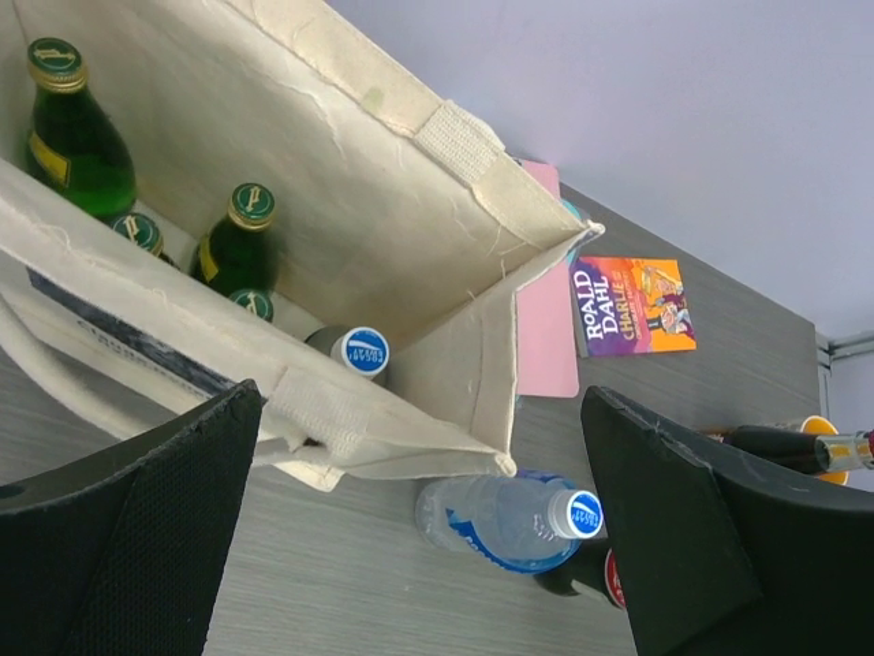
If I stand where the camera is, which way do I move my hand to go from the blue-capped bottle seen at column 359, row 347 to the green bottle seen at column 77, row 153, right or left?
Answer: Left.
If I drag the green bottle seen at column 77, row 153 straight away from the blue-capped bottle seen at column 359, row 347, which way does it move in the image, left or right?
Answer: Left.
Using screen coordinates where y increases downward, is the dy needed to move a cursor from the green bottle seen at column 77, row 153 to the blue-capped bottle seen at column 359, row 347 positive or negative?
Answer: Positive.
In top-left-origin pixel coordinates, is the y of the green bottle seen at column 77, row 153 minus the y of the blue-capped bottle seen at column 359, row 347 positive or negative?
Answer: Negative.
